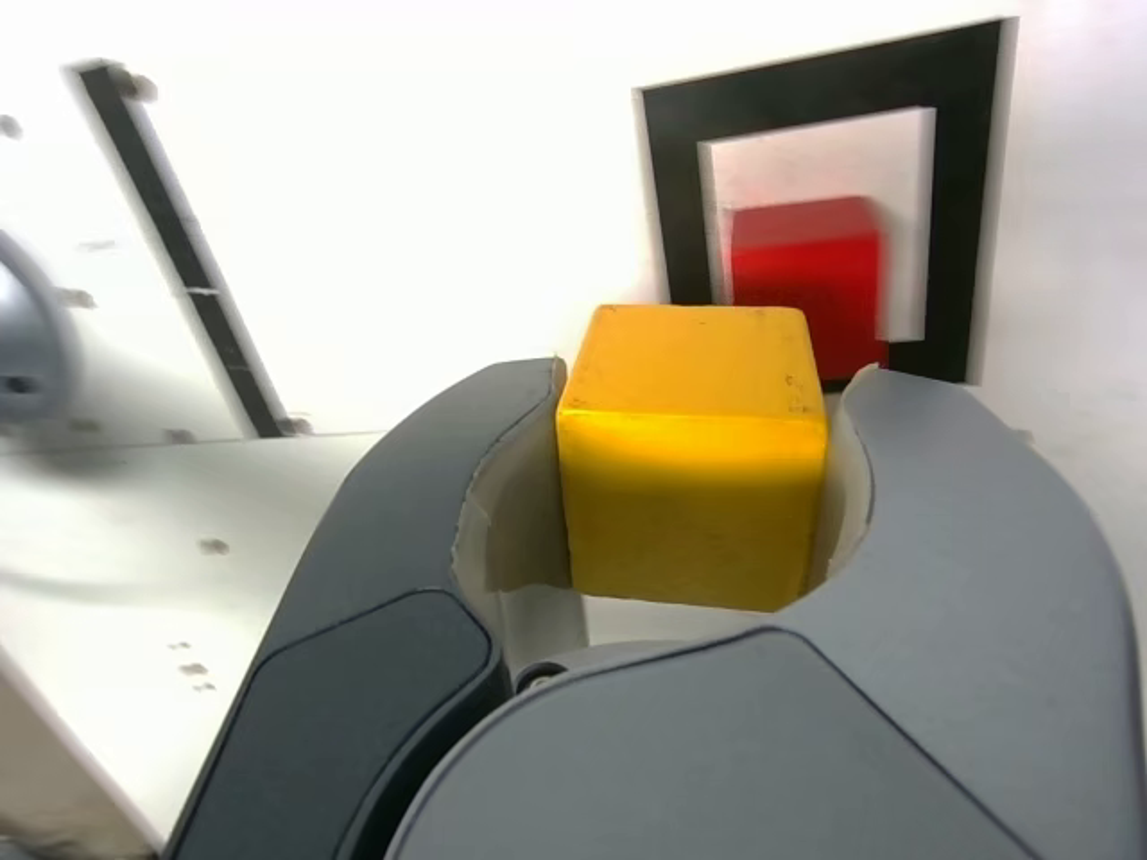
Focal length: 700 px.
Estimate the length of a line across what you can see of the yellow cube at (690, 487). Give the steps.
True size ≈ 5.2 cm
Edge pixels: (686, 603), (697, 308)
Size in the image = √((697 - 686)² + (603 - 308)²) = 295 px
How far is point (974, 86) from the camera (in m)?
0.187
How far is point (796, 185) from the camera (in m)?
0.209
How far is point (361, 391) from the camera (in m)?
0.284
